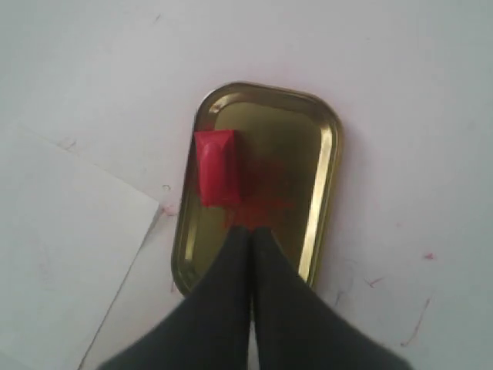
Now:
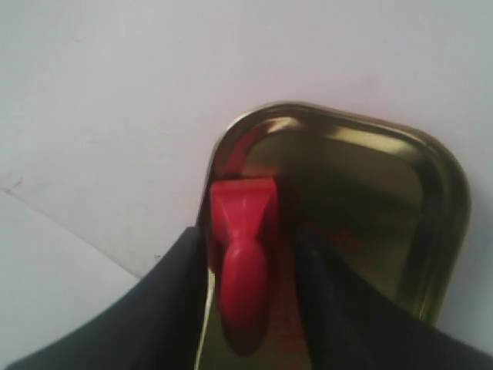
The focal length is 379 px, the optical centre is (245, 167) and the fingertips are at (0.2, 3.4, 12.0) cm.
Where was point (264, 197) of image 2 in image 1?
[225, 136]
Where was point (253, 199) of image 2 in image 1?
[218, 136]
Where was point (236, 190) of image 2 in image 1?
[207, 130]
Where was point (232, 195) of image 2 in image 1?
[206, 135]
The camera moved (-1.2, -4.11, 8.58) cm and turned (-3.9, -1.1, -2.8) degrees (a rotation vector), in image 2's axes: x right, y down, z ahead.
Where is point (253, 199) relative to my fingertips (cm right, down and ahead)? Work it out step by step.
In image 1: (218, 136)
Lens distortion: small
With the camera's turn undone = (218, 136) rotated by (3.9, 1.1, 2.8) degrees = (227, 109)
Disparity in y = 109 − 199 = -90 px
Pixels from centre = 109 − 167 = -58 px
Depth = (focal length × move down − pixels from centre × move ahead) / disparity = (379 × (-4.11) − (-58) × 8.58) / (-90) = (-1557.69 − (-497.64)) / (-90) = -1060.05 / (-90) = 11.8 cm
Right of the camera = (x − centre x) × depth / focal length = (253 − 245) × 11.8 / 379 = 0.2 cm
Down from the camera = (y − centre y) × depth / focal length = (199 − 167) × 11.8 / 379 = 1.0 cm
From the fingertips = (right, down, depth) − fingertips = (0.2, 1.0, 11.8) − (0.2, 3.4, 12.0) = (0.0, -2.4, -0.2) cm
Would the fingertips close on that exact spot? no
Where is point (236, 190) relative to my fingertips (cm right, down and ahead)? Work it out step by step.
In image 1: (207, 130)
Lens distortion: small
With the camera's turn undone = (207, 130) rotated by (3.9, 1.1, 2.8) degrees = (217, 102)
Disparity in y = 102 − 190 = -88 px
Pixels from centre = 102 − 167 = -65 px
Depth = (focal length × move down − pixels from centre × move ahead) / disparity = (379 × (-4.11) − (-65) × 8.58) / (-88) = (-1557.69 − (-557.7)) / (-88) = -999.99 / (-88) = 11.4 cm
Right of the camera = (x − centre x) × depth / focal length = (236 − 245) × 11.4 / 379 = -0.3 cm
Down from the camera = (y − centre y) × depth / focal length = (190 − 167) × 11.4 / 379 = 0.7 cm
From the fingertips = (right, down, depth) − fingertips = (-0.3, 0.7, 11.4) − (0.2, 3.4, 12.0) = (-0.5, -2.7, -0.6) cm
Would the fingertips close on that exact spot? no
